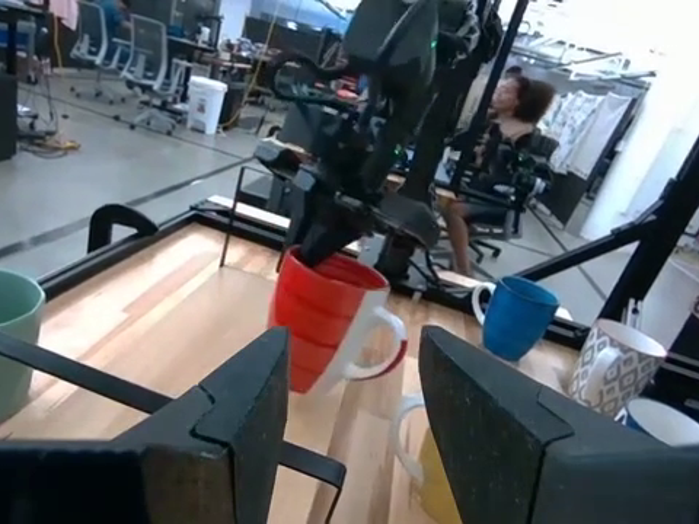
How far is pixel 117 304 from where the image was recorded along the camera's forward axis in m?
0.535

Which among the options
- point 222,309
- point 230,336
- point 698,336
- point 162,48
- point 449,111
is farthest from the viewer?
point 162,48

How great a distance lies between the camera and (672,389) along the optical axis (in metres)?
0.777

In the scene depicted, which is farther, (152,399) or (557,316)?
(557,316)

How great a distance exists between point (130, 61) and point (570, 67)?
4.304m

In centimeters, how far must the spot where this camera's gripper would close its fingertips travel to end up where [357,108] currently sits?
30.4

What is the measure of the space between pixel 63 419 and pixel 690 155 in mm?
826

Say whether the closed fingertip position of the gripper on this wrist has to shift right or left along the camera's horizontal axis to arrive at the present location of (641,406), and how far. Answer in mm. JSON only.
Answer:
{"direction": "right", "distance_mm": 267}

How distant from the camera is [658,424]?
435 millimetres

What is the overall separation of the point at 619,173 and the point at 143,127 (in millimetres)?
4793

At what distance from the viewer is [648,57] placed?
4123 mm

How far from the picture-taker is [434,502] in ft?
1.277

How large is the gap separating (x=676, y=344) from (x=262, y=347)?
10.672 ft

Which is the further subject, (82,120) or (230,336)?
(82,120)

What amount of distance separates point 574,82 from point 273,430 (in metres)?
5.046

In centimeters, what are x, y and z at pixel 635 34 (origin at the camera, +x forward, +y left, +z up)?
(410.7, -239.2, 191.3)

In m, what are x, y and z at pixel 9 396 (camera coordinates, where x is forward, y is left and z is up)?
(0.341, 0.262, -0.104)

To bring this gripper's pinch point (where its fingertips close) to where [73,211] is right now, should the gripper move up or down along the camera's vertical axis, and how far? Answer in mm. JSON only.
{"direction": "up", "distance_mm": 331}

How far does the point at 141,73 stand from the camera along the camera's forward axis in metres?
4.829

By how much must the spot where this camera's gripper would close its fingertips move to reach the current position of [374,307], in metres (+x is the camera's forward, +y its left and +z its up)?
(0.267, -0.017, -0.016)

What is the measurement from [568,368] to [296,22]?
4905 millimetres

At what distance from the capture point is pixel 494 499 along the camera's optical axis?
2.88 inches

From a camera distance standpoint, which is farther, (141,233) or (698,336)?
(698,336)

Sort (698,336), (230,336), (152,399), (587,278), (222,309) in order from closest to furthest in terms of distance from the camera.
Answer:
(152,399), (230,336), (222,309), (698,336), (587,278)

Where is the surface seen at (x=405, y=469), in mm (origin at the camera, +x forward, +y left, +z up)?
(421, -49, -185)

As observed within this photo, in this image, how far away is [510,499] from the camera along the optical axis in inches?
2.72

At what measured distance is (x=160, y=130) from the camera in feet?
17.153
